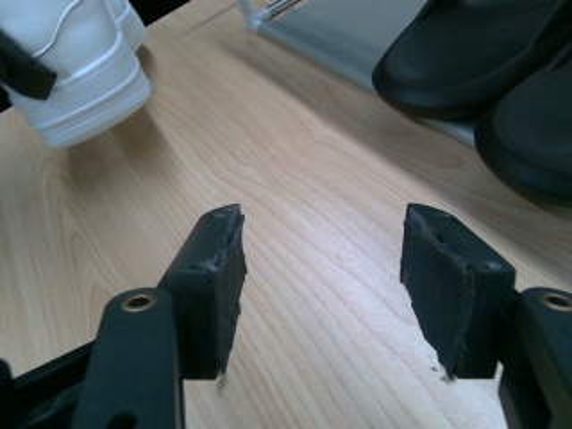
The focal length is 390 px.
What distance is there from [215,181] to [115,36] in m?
0.11

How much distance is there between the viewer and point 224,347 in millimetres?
79

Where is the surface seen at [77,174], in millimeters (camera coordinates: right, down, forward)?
(-177, -34, 332)

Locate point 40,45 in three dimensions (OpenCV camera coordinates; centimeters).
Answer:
(-13.4, -9.2, 21.2)

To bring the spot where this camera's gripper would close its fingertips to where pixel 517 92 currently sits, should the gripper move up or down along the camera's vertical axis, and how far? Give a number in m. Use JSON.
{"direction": "up", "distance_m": 0.072}

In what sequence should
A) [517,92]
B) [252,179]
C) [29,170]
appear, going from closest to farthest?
1. [517,92]
2. [252,179]
3. [29,170]

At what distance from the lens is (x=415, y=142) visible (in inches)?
9.89

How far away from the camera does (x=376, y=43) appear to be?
0.32 meters

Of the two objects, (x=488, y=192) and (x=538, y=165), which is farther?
(x=488, y=192)

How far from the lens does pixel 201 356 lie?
75 millimetres

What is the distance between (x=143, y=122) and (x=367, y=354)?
0.28 m

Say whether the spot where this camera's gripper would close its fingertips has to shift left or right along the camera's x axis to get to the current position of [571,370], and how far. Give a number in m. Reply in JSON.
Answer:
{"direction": "right", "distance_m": 0.029}

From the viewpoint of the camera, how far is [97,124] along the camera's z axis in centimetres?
24.2

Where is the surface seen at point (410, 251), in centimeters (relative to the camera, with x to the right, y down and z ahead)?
(3.1, 0.9, 9.7)

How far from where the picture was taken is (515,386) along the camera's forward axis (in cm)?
6.7

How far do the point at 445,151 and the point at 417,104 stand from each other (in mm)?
36

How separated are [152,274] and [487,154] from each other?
0.669 feet

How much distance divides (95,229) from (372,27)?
11.03 inches

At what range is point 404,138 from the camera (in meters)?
0.26

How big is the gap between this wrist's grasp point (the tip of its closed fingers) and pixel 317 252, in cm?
11.2

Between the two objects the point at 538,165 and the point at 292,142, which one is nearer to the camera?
the point at 538,165

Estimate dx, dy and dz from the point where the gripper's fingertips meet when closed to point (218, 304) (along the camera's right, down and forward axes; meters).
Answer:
(-0.023, 0.011, -0.038)

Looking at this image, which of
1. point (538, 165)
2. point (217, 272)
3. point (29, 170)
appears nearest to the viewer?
point (217, 272)

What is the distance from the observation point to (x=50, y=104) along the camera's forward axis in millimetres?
229

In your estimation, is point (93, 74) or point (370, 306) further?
point (93, 74)

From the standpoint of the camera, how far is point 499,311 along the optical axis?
0.07m

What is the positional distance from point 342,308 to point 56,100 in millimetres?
202
